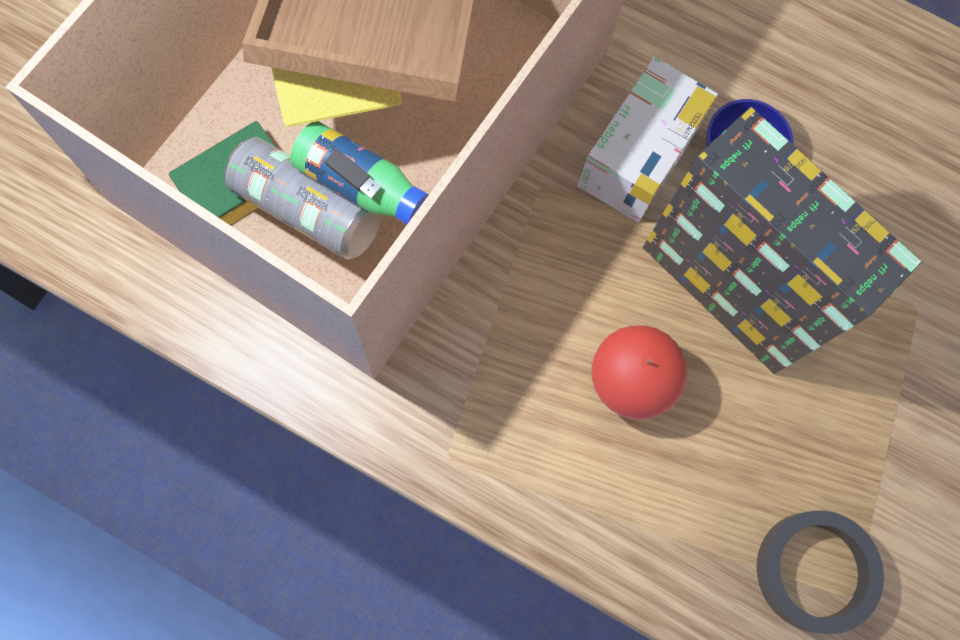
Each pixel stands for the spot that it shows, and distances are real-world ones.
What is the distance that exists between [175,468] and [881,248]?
107.8cm

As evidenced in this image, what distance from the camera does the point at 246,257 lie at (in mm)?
705

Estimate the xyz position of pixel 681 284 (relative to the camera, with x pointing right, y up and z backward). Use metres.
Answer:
(0.186, 0.033, -0.899)

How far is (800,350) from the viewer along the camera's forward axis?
31.75 inches

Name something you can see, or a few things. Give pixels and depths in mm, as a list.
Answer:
- box (646, 139): 861 mm

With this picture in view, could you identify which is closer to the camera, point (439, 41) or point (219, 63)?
point (439, 41)

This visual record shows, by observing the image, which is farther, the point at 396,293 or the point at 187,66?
the point at 187,66

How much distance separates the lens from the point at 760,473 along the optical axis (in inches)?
33.88

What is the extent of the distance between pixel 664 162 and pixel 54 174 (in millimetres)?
562

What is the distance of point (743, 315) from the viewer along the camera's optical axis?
844 millimetres

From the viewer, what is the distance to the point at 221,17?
879mm

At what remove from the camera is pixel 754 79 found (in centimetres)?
95.9

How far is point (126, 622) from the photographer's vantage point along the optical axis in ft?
3.069

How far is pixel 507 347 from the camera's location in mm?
881

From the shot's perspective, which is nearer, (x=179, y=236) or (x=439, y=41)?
(x=439, y=41)

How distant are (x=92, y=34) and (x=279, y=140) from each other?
0.220m

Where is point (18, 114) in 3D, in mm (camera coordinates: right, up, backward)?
(-437, 195, -923)

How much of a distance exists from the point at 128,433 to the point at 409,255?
903 millimetres
